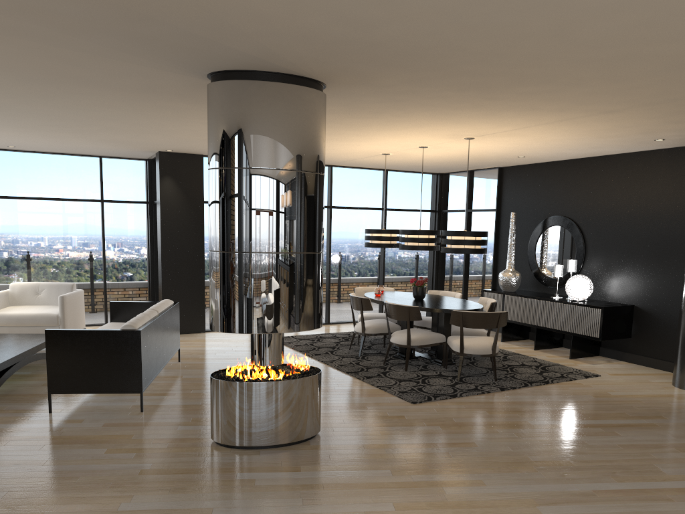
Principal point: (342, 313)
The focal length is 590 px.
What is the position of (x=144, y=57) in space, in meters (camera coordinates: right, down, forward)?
(-1.28, -1.65, 3.82)

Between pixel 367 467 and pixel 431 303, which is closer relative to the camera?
pixel 367 467

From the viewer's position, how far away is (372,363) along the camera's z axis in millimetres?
7387

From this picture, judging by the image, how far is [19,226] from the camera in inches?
357

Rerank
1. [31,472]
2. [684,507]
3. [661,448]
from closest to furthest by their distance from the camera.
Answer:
[684,507] < [31,472] < [661,448]

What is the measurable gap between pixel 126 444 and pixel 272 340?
54.1 inches

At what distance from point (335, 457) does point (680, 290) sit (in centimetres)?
520

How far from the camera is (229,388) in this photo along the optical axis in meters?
4.39

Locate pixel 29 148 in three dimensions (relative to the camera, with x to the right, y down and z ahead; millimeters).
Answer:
(-4608, -2426, 8702)

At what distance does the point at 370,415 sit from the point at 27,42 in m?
3.79

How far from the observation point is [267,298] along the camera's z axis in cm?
430

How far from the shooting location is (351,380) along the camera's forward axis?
21.6 ft

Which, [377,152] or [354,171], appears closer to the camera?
[377,152]

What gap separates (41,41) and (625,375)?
676cm

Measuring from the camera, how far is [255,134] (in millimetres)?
4125

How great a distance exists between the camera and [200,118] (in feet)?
19.5

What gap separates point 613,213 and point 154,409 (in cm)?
633

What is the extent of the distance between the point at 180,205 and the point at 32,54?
509cm

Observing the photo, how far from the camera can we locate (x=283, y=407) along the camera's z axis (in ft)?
14.7

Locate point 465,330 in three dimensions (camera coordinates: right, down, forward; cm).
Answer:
(156, 22, 750)

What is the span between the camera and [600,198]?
8.10 m

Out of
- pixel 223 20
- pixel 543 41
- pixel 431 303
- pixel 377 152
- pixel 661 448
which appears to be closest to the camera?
pixel 223 20

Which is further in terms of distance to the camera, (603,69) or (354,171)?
(354,171)
